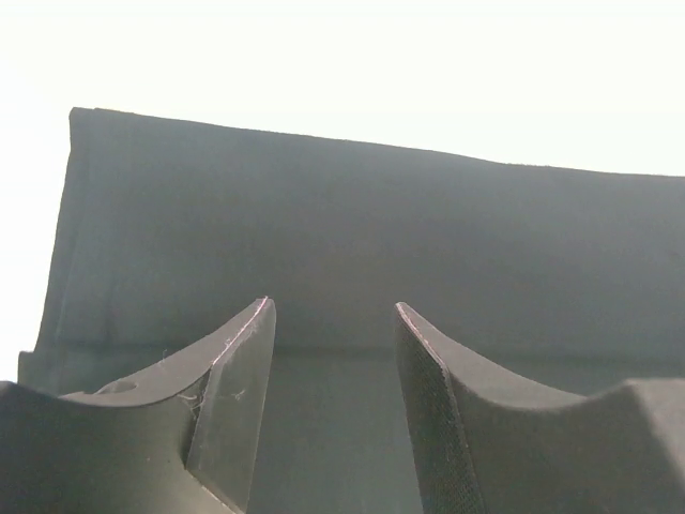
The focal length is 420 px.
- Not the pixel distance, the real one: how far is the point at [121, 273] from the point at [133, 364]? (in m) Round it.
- 0.05 m
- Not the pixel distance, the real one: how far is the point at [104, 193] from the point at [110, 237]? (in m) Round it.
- 0.03 m
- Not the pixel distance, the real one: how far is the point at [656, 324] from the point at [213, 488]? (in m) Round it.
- 0.31 m
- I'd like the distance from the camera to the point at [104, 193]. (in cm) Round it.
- 24 cm
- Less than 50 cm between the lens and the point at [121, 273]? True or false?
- true
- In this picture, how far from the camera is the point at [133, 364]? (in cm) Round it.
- 23 cm
